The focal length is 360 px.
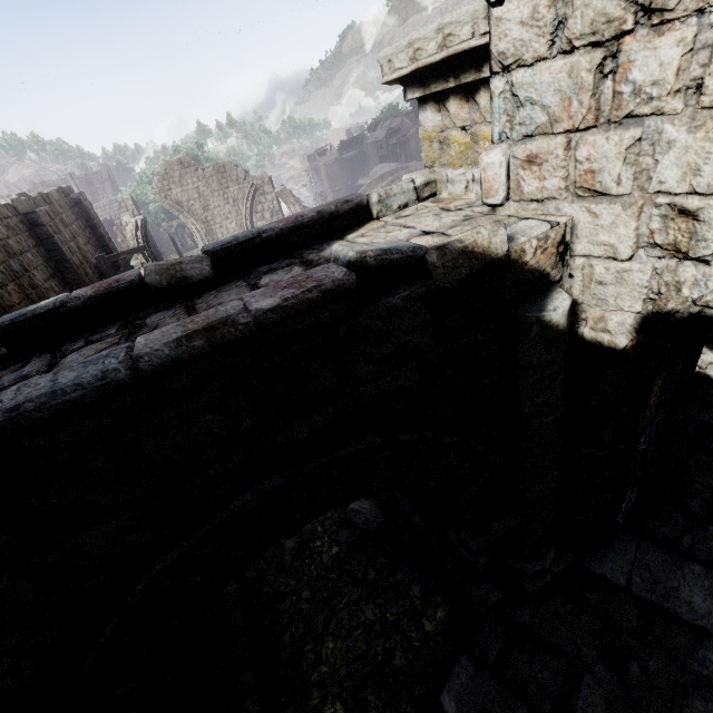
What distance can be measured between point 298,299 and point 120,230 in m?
32.6

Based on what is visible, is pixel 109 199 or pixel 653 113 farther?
pixel 109 199

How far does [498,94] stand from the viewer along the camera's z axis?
8.07ft

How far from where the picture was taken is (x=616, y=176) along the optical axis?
2.28m

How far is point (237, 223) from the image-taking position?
70.2ft

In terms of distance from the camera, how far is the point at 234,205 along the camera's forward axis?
824 inches

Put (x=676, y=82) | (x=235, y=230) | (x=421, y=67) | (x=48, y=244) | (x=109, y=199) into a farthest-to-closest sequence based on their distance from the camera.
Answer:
(x=109, y=199)
(x=235, y=230)
(x=48, y=244)
(x=421, y=67)
(x=676, y=82)

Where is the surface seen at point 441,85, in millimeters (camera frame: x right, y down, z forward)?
(735, -2341, 3076)

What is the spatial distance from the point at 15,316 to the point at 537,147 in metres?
4.09

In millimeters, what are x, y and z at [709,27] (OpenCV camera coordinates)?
(1718, -1604, 1737)

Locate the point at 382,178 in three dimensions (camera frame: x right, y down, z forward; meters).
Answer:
(2.89, -19.59, 39.31)

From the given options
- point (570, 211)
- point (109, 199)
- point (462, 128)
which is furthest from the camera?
point (109, 199)

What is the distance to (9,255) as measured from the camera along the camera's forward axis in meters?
8.52

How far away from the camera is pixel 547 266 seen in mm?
2584

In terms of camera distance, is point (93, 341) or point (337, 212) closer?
point (93, 341)

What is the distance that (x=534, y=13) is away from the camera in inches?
83.6

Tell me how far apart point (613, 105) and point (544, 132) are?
15.3 inches

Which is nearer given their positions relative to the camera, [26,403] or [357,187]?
[26,403]

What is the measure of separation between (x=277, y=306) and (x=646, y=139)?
2.35 m

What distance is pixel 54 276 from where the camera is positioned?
10320 mm

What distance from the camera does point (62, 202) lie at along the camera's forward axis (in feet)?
43.9

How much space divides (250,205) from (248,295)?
21934 millimetres

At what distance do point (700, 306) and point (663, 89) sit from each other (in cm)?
131
